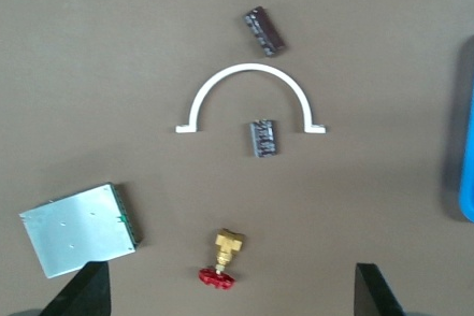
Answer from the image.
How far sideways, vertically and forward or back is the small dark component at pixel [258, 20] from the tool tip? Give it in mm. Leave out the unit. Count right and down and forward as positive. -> (+10, -167, +388)
